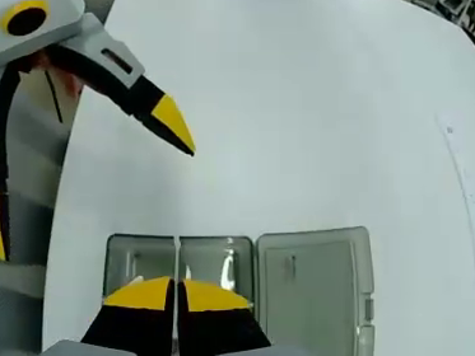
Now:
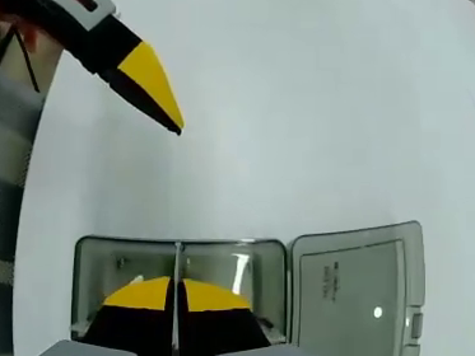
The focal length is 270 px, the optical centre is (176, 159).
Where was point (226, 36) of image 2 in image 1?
[218, 80]
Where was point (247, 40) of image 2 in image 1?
[235, 84]
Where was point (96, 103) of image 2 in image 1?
[115, 135]
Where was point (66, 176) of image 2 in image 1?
[93, 191]
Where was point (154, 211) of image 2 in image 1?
[161, 218]
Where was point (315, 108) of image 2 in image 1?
[286, 140]
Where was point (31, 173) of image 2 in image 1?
[62, 188]
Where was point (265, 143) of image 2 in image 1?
[245, 168]
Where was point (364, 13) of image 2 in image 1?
[341, 52]
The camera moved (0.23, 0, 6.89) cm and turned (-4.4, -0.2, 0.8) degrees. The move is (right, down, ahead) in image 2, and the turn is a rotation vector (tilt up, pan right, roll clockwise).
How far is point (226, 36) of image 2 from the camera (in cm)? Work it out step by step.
Match in image 1: (218, 80)
Lens distortion: too large to triangulate
Depth ≈ 25.1 cm
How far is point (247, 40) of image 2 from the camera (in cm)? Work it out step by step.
Match in image 1: (235, 84)
Lens distortion: too large to triangulate
Depth ≈ 24.6 cm
